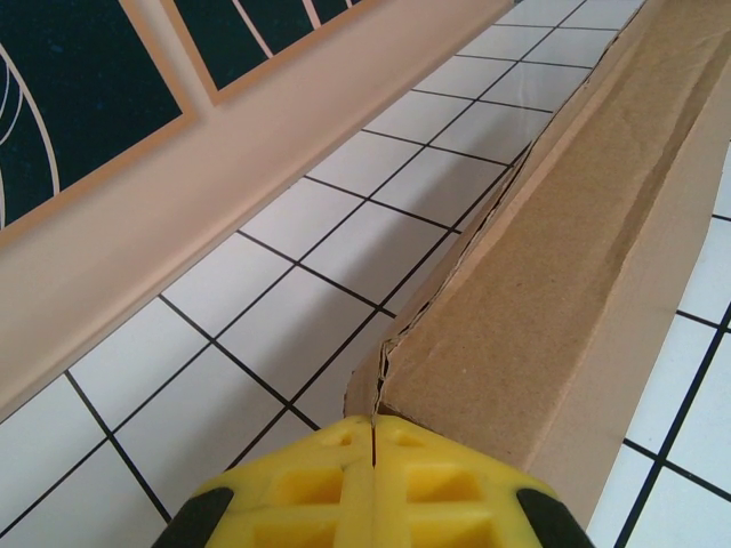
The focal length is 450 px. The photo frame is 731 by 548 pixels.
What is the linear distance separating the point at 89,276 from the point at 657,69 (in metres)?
0.45

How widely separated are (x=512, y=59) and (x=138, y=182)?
1.539 feet

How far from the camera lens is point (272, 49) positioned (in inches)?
18.46

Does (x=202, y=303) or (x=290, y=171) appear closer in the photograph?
(x=202, y=303)

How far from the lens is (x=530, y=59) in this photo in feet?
1.84

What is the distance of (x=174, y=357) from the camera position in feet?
1.22

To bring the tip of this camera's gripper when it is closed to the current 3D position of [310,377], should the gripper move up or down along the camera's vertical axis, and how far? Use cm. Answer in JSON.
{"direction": "down", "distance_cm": 3.9}

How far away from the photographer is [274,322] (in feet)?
1.22

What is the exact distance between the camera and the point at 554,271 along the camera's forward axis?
5.34 inches

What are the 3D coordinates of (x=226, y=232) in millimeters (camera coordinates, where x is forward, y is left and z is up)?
(472, 143, 46)

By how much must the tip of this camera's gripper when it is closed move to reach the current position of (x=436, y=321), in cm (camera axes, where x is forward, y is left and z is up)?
(3.4, -1.9, 2.2)

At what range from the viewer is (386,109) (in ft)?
1.86

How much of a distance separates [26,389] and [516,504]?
46.5 cm

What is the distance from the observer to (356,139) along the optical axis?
0.53m

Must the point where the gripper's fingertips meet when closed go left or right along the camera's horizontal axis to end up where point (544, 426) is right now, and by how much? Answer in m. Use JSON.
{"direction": "right", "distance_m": 0.042}

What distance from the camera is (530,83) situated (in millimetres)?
524

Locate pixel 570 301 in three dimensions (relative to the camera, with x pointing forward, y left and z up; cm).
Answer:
(12.9, -5.9, -0.7)

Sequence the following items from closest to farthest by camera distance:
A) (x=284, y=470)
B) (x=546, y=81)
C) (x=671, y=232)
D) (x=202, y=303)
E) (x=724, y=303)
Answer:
(x=284, y=470) → (x=671, y=232) → (x=724, y=303) → (x=202, y=303) → (x=546, y=81)

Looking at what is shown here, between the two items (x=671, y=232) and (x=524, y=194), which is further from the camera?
(x=671, y=232)

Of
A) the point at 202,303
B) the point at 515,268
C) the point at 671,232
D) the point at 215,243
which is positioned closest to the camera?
the point at 515,268

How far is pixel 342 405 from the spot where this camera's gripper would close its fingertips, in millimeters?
216

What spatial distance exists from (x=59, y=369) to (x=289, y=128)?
33.5cm

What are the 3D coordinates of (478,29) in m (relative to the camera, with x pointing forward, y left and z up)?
(0.669, -0.171, 0.370)

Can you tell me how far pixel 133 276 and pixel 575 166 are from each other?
1.367ft

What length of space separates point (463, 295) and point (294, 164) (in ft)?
1.44

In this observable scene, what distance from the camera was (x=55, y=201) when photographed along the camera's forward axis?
0.38 m
